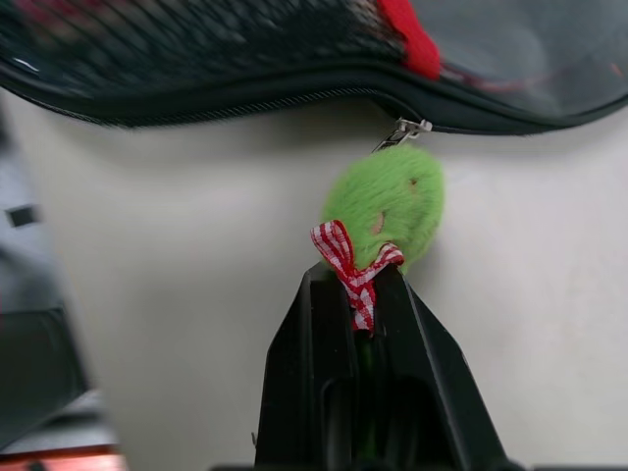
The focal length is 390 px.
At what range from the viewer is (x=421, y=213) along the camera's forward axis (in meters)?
0.094

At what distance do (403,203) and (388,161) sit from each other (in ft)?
0.037

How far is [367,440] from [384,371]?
0.56 inches

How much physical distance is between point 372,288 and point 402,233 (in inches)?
0.85

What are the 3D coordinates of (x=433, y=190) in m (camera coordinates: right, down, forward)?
(0.031, -0.011, 0.097)

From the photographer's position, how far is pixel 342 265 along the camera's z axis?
78 millimetres

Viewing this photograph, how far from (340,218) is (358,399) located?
0.124 ft

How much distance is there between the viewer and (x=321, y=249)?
0.270 feet

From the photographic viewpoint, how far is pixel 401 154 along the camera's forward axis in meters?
0.095

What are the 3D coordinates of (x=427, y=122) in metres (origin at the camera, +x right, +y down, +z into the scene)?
(0.033, -0.032, 0.108)

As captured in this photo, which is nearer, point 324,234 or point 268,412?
point 268,412

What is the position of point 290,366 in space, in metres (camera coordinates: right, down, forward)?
(-0.003, 0.022, 0.064)

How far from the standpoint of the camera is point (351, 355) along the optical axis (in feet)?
0.206

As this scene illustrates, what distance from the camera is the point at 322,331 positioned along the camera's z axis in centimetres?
6.7

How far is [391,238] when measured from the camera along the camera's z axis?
85 millimetres

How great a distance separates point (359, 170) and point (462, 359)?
0.047 m

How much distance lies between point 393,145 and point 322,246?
36 millimetres

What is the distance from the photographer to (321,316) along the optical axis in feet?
0.228

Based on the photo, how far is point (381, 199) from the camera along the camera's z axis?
85 millimetres
